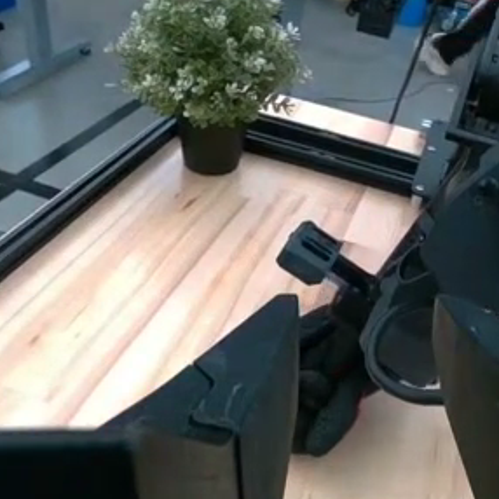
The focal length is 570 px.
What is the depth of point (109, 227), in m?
0.55
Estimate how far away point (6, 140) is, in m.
2.21
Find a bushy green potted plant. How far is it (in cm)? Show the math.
Pixel: (206, 49)
Edges: (142, 9), (263, 103)
Apparent size = sqrt((263 - 142)**2 + (103 - 9)**2) = 153 px
Real size ~ 14.6 cm
Distance from the camera = focal length * real size / apparent size = 570 * 14.6 / 153 = 54.4 cm
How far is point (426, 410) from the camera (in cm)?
42.9
